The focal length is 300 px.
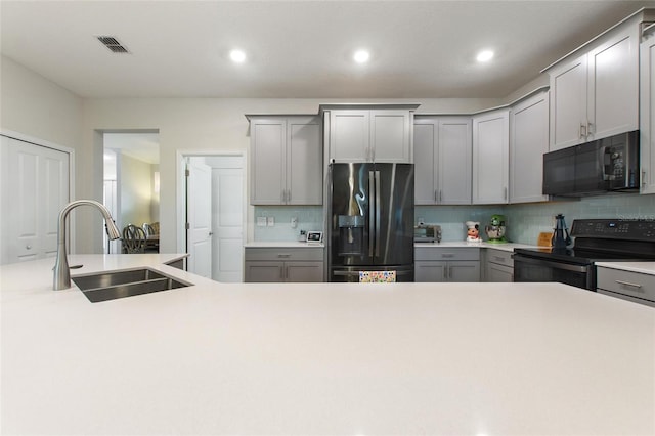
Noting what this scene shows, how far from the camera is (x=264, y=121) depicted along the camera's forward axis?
11.7 feet

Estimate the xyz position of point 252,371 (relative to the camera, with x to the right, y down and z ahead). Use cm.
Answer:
(-15, 30, 57)

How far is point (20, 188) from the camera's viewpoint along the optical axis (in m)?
3.04

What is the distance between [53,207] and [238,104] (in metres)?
2.46

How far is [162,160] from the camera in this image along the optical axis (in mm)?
3857

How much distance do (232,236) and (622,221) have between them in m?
4.69

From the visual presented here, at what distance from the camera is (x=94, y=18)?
2.33 metres

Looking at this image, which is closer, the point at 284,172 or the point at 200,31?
the point at 200,31

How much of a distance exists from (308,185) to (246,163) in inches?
36.6

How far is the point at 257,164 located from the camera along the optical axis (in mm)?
3551

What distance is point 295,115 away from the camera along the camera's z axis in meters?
3.53

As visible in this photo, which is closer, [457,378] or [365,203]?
[457,378]

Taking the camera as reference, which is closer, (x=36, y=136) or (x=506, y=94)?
(x=36, y=136)

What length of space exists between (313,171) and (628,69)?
2742 millimetres

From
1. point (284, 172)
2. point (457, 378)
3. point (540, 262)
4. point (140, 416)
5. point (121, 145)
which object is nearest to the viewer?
point (140, 416)

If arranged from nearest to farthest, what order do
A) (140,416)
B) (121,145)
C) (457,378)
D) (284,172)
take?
(140,416) < (457,378) < (284,172) < (121,145)

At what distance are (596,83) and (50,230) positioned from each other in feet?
17.8

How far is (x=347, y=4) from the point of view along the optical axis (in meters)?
2.17

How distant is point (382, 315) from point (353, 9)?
2.28 metres

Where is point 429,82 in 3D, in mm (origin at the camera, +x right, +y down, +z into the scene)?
(1174, -1563, 3418)

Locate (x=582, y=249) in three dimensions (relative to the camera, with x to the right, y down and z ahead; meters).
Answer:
(2.22, 0.27, 2.58)

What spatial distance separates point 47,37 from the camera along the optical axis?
257cm

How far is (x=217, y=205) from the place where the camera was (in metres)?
5.00
